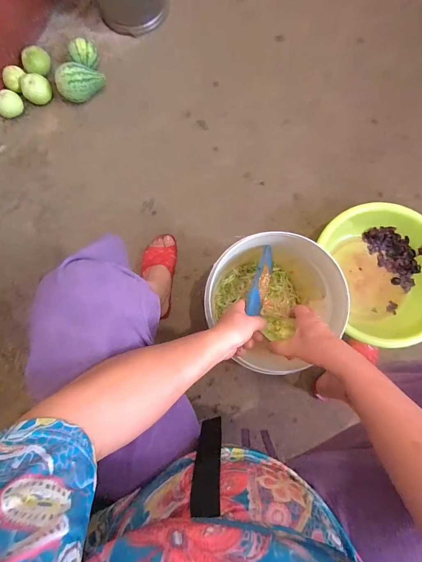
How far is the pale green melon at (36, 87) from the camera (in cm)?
83.5
